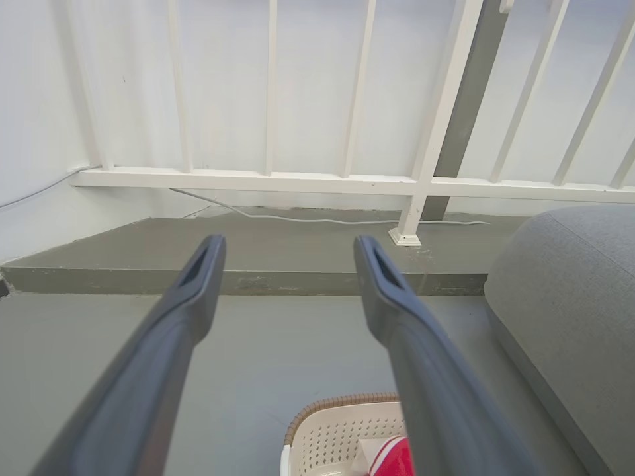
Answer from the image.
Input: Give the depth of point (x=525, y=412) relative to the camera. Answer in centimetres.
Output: I'd say 63.2 cm.
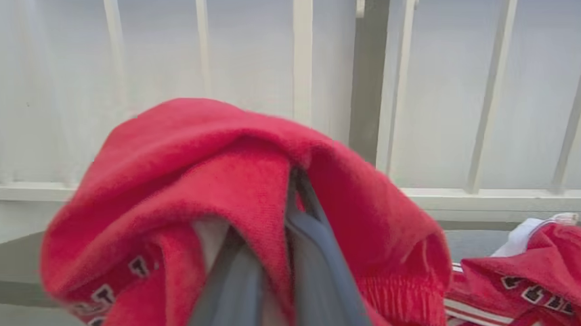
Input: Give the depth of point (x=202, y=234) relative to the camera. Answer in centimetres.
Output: I'd say 8.2 cm.
